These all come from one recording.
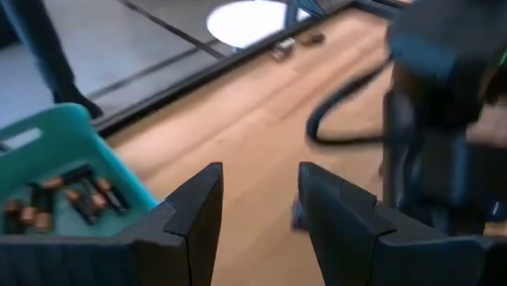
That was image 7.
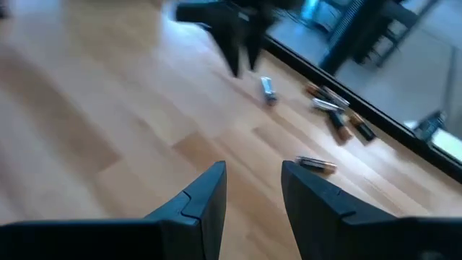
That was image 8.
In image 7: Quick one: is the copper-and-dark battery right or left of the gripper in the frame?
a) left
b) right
a
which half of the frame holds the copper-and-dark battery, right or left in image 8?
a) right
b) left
a
